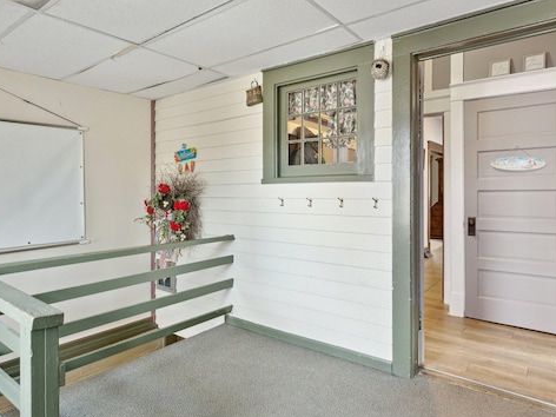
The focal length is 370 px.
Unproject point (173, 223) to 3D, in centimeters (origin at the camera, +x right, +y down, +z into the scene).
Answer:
(-102, 14, 356)

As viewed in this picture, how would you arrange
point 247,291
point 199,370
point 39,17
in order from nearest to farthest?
point 39,17 < point 199,370 < point 247,291

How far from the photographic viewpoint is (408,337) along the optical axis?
2.53 metres

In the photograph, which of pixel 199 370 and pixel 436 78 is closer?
pixel 199 370

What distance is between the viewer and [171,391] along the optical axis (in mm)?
2448

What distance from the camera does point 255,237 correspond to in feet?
11.0

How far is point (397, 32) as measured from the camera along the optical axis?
2440mm

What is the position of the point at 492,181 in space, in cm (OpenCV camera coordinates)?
(209, -26, 362)

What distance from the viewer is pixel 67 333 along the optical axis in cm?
236

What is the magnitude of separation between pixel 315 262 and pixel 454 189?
6.11ft

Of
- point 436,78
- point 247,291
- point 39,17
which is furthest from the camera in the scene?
point 436,78

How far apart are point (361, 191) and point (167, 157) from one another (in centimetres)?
231

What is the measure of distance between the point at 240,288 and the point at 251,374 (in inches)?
37.1

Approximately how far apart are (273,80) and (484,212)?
244cm

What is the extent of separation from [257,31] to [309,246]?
164 centimetres

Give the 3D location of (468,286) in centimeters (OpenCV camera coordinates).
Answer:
(193, 79, 381)

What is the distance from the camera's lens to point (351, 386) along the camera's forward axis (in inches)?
96.9

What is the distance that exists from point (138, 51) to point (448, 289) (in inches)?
151

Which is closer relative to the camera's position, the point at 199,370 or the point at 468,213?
the point at 199,370

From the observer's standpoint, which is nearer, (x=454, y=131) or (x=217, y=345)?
(x=217, y=345)

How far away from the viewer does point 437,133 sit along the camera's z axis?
7.42 m

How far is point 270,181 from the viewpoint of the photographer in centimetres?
317

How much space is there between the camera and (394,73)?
8.24ft
